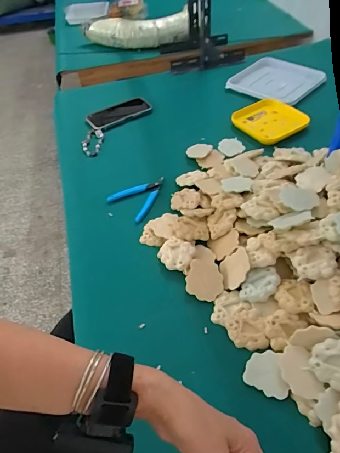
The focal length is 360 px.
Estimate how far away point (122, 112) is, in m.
0.958
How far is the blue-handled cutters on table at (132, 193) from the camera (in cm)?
72.9
